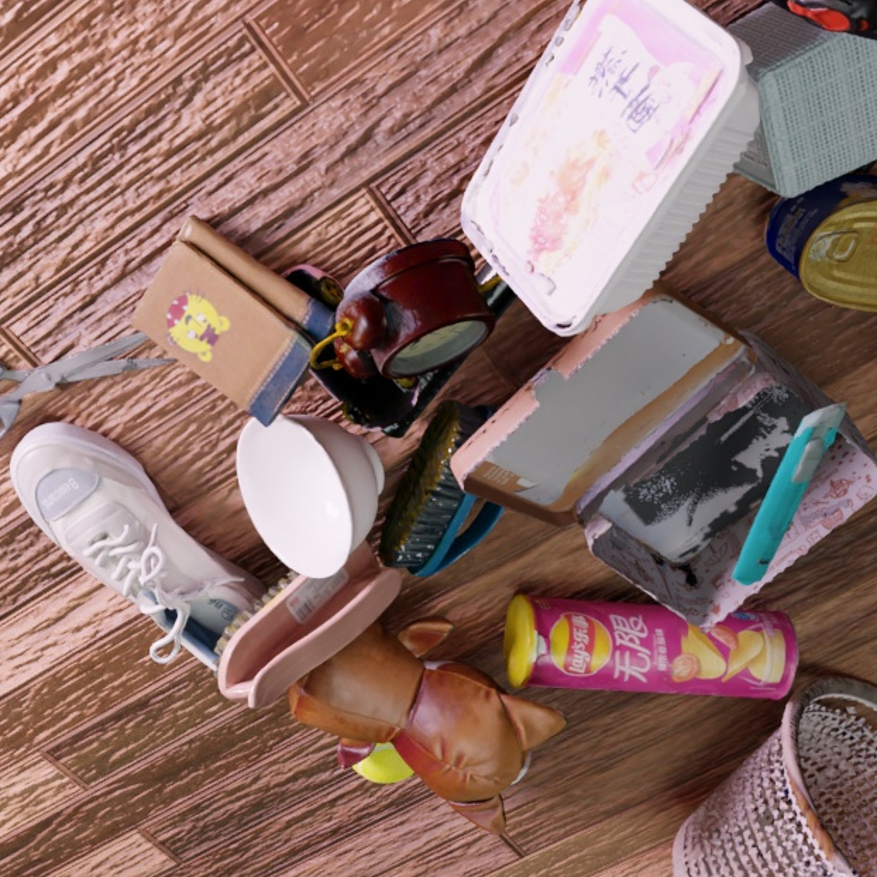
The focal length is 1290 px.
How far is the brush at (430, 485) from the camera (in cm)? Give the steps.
Edges: (488, 406), (417, 577)
True size across the line of sight ~ 13.0 cm
Size in pixels = sqrt((488 - 417)**2 + (577 - 406)**2) = 185 px
Depth = focal length * true size / size in pixels = 1290 * 13.0 / 185 = 90.6 cm
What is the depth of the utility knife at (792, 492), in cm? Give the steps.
Edges: (833, 403), (738, 583)
True size across the line of sight ~ 13.2 cm
Size in pixels = sqrt((833 - 738)**2 + (583 - 403)**2) = 204 px
Depth = focal length * true size / size in pixels = 1290 * 13.2 / 204 = 83.5 cm
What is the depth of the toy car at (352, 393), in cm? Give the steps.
Edges: (283, 275), (407, 427)
True size across the line of sight ~ 12.8 cm
Size in pixels = sqrt((407 - 283)**2 + (427 - 275)**2) = 196 px
Depth = focal length * true size / size in pixels = 1290 * 12.8 / 196 = 84.2 cm
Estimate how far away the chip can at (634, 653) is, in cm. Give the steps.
Edges: (504, 640), (797, 653)
True size across the line of sight ~ 22.5 cm
Size in pixels = sqrt((797 - 504)**2 + (653 - 640)**2) = 293 px
Depth = focal length * true size / size in pixels = 1290 * 22.5 / 293 = 99.1 cm
